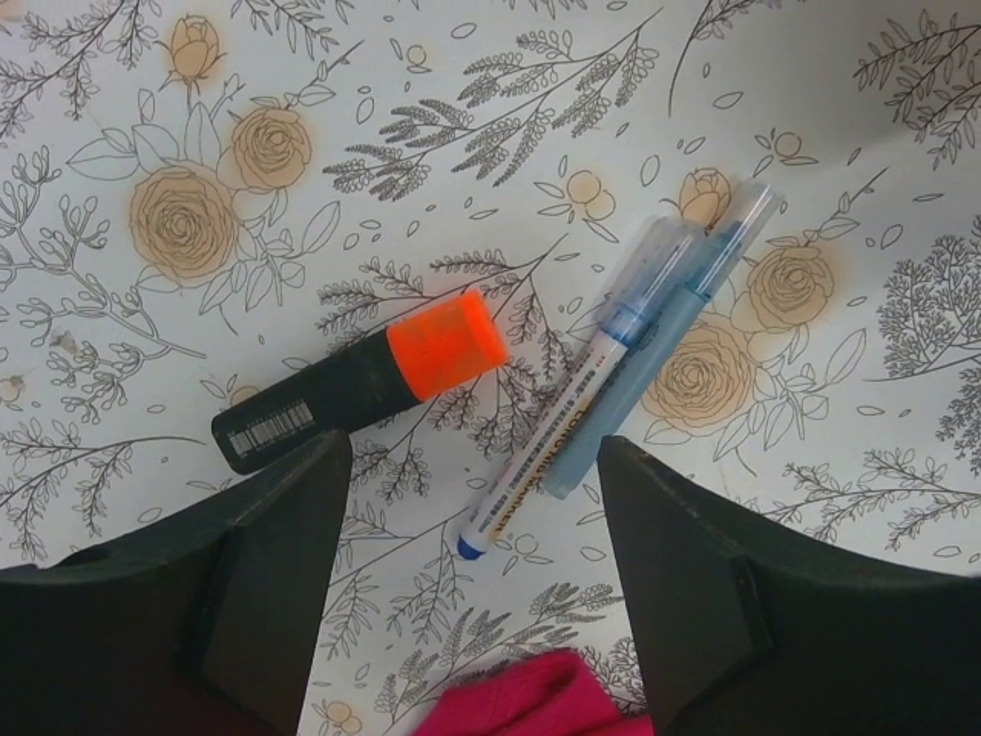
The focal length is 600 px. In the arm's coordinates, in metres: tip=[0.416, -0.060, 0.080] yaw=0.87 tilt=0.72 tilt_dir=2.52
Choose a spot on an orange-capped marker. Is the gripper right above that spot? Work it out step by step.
Orange-capped marker: at (445, 345)
Where the gripper would land: (487, 397)
Gap right in the picture ~ -0.013 m
Gap up in the picture ~ 0.020 m
Picture right, in the arm's axes = (cos(yaw), sin(yaw)) = (cos(0.87), sin(0.87)) = (0.645, 0.764)
Picture up, in the arm's axes = (-sin(yaw), cos(yaw)) = (-0.764, 0.645)
Move = gap right * picture right + gap up * picture up = -0.013 * (0.645, 0.764) + 0.020 * (-0.764, 0.645) = (-0.024, 0.003) m
Goal = tip + move = (0.416, -0.060) + (-0.024, 0.003) = (0.392, -0.057) m
Distance to move = sqrt((-0.024)**2 + 0.003**2) = 0.024 m
Lined up (within 0.02 m)? 0.024 >= 0.02, so no
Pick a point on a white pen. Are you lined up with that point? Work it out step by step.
White pen: at (659, 259)
Where the gripper would land: (487, 397)
Gap right in the picture ~ 0.055 m
Gap up in the picture ~ 0.046 m
Picture right, in the arm's axes = (cos(yaw), sin(yaw)) = (cos(0.87), sin(0.87)) = (0.645, 0.764)
Picture up, in the arm's axes = (-sin(yaw), cos(yaw)) = (-0.764, 0.645)
Move = gap right * picture right + gap up * picture up = 0.055 * (0.645, 0.764) + 0.046 * (-0.764, 0.645) = (0.000, 0.072) m
Goal = tip + move = (0.416, -0.060) + (0.000, 0.072) = (0.416, 0.012) m
Distance to move = sqrt(0.000**2 + 0.072**2) = 0.072 m
Lined up (within 0.02 m)? 0.072 >= 0.02, so no
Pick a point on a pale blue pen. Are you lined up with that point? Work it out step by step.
Pale blue pen: at (754, 206)
Where the gripper would land: (487, 397)
Gap right in the picture ~ 0.082 m
Gap up in the picture ~ 0.063 m
Picture right, in the arm's axes = (cos(yaw), sin(yaw)) = (cos(0.87), sin(0.87)) = (0.645, 0.764)
Picture up, in the arm's axes = (-sin(yaw), cos(yaw)) = (-0.764, 0.645)
Move = gap right * picture right + gap up * picture up = 0.082 * (0.645, 0.764) + 0.063 * (-0.764, 0.645) = (0.005, 0.103) m
Goal = tip + move = (0.416, -0.060) + (0.005, 0.103) = (0.421, 0.043) m
Distance to move = sqrt(0.005**2 + 0.103**2) = 0.103 m
Lined up (within 0.02 m)? 0.103 >= 0.02, so no
